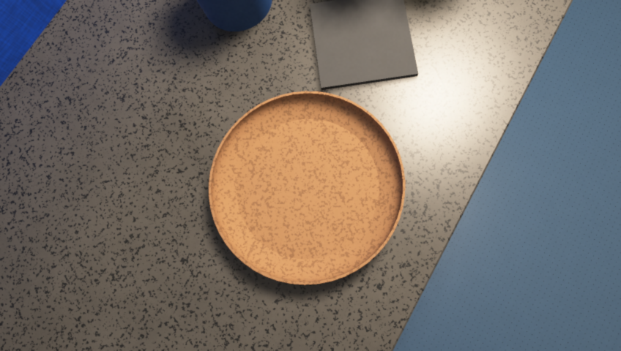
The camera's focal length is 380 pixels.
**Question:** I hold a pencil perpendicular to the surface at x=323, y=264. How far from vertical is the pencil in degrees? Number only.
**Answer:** 24

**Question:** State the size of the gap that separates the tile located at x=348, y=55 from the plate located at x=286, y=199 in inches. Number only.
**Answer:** 0.7

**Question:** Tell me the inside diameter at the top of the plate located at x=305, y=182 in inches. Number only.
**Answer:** 7.5

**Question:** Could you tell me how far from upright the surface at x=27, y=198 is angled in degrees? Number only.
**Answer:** 90

